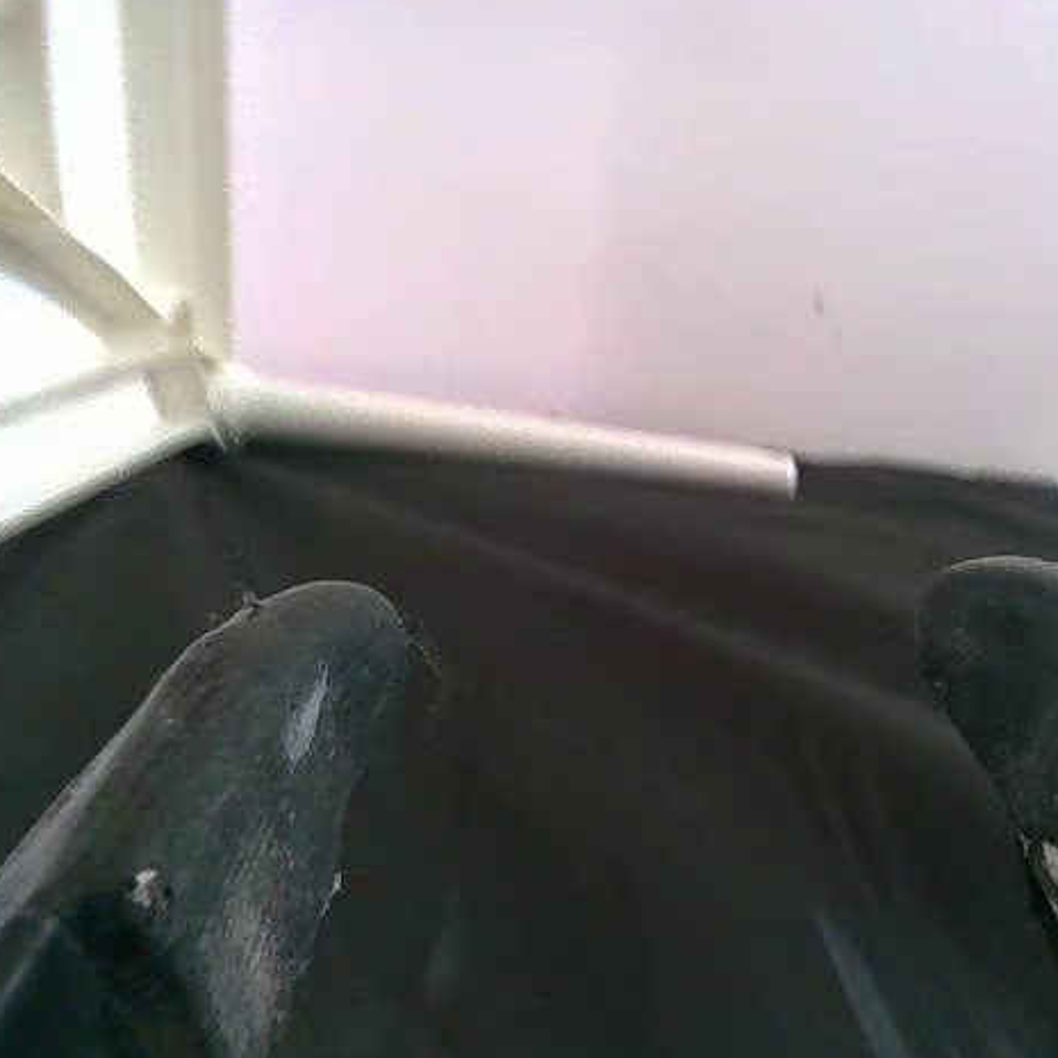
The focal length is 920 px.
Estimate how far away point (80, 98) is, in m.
0.408
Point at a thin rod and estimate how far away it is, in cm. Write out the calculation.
Position in the image: (517, 428)
Edges: (213, 397), (795, 490)
Size in the image = √((795 - 213)² + (490 - 397)²) = 589 px
True size ≈ 35.7 cm
Distance from the camera = focal length × true size / size in the image = 920 × 35.7 / 589 = 55.8 cm
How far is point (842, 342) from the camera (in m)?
0.640
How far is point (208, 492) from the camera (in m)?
0.460
